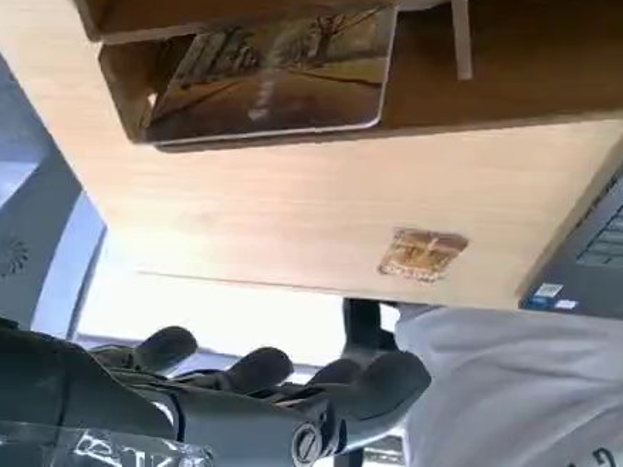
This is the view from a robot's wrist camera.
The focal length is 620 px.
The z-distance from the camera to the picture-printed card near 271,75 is 14.4 centimetres.
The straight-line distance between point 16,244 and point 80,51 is 112.7 centimetres.
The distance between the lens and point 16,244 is 133.9 centimetres.
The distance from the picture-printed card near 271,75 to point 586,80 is 8.0 centimetres.
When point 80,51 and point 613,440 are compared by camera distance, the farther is point 613,440.
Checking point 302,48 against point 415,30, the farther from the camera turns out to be point 415,30.
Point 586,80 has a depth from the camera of 15.9 centimetres.
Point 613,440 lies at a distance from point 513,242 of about 39.5 centimetres.
